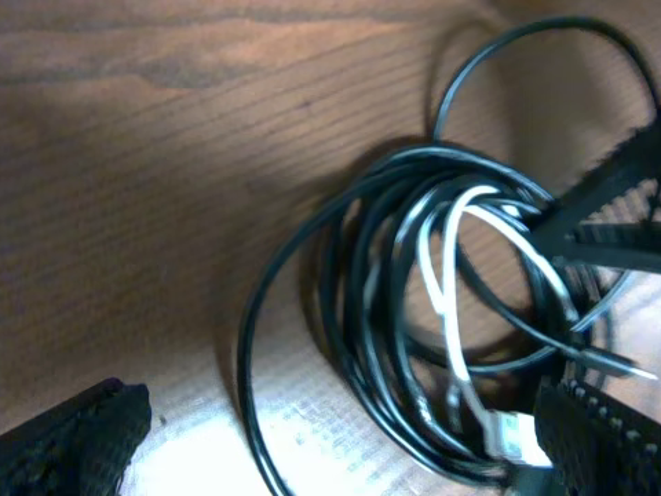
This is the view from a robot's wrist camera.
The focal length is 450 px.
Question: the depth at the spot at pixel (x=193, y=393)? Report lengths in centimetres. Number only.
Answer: 13.9

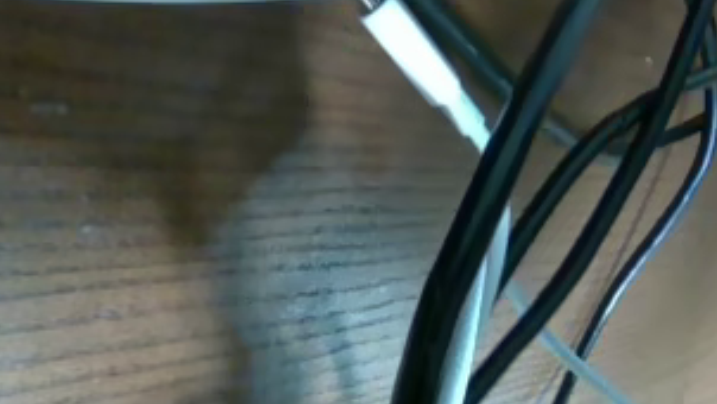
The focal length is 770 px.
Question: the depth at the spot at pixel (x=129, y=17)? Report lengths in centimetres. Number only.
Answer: 9.0

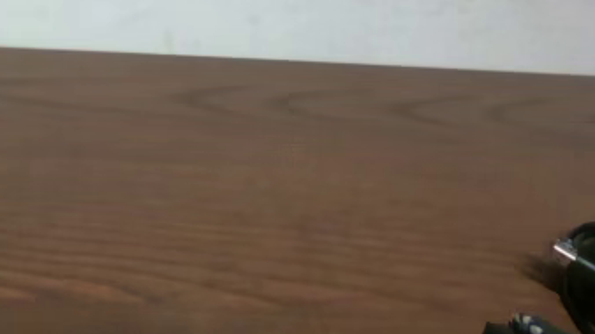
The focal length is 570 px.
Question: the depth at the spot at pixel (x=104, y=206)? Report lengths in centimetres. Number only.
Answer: 37.5

